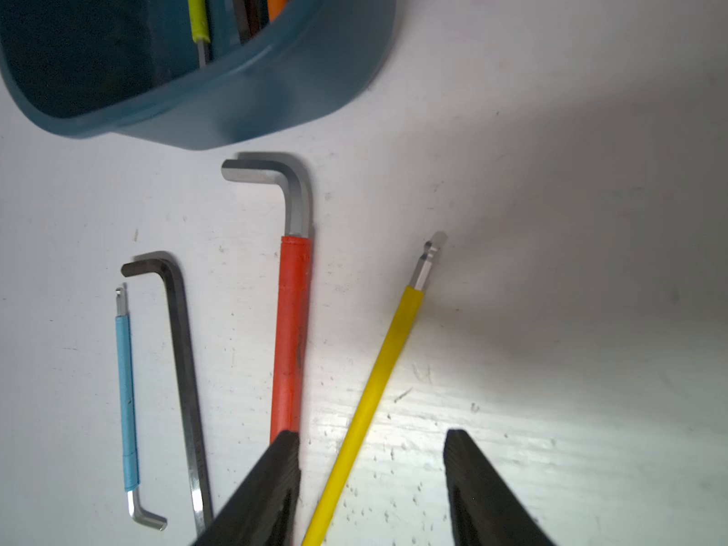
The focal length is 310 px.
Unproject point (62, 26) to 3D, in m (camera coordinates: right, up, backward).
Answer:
(-0.135, 0.103, -0.138)

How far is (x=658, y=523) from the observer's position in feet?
0.367

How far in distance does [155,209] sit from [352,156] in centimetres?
13.1

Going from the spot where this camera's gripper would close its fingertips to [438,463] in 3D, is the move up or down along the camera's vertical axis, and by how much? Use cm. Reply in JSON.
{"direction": "down", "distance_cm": 3.0}

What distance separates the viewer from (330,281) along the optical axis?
15.1 centimetres

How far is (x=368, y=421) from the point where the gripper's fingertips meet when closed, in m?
0.050

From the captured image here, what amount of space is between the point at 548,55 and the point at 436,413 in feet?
0.469

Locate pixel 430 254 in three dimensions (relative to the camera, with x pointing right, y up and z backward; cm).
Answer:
(2.9, 0.7, -13.1)

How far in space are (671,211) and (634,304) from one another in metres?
0.032

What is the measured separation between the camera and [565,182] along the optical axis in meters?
0.116

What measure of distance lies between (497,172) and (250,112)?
0.326ft

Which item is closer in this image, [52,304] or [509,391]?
[509,391]

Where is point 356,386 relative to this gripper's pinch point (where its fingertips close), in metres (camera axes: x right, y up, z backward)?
(-0.005, -0.001, -0.054)

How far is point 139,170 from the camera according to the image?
0.192 meters

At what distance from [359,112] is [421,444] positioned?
5.70 inches

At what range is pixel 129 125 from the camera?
0.107m

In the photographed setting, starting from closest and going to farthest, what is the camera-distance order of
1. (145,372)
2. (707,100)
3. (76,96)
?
(707,100) < (76,96) < (145,372)

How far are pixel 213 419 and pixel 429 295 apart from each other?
0.145 meters

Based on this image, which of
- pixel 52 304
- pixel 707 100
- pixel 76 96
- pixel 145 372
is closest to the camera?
pixel 707 100

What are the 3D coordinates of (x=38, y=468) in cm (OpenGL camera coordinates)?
(-25.4, -14.2, -24.4)

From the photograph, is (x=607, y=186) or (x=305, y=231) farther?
(x=305, y=231)

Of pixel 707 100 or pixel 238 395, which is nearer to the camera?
pixel 707 100

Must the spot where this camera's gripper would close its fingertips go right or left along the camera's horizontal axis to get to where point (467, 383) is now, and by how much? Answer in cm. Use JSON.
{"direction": "right", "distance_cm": 4.3}

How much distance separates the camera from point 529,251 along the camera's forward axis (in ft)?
0.398

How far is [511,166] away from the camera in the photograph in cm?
12.2

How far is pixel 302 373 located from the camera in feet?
0.521

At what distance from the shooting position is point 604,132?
11.1 centimetres
